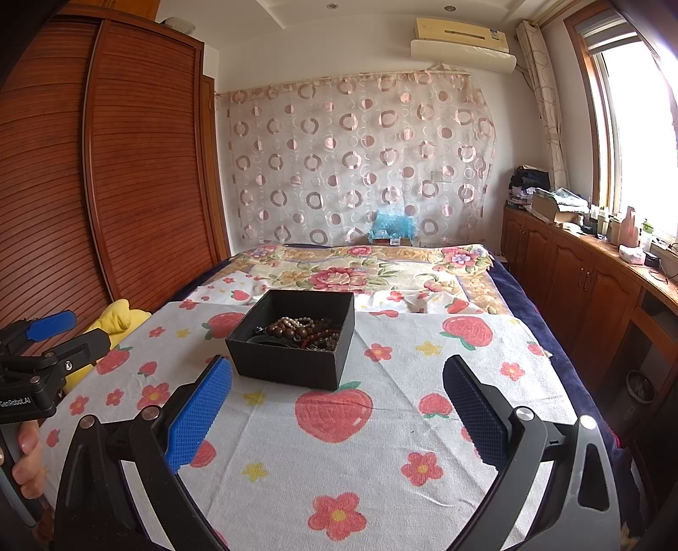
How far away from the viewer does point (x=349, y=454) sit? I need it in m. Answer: About 0.20 metres.
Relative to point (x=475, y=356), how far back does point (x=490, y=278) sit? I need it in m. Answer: By about 0.78 metres.
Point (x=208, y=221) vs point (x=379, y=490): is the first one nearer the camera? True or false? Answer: false
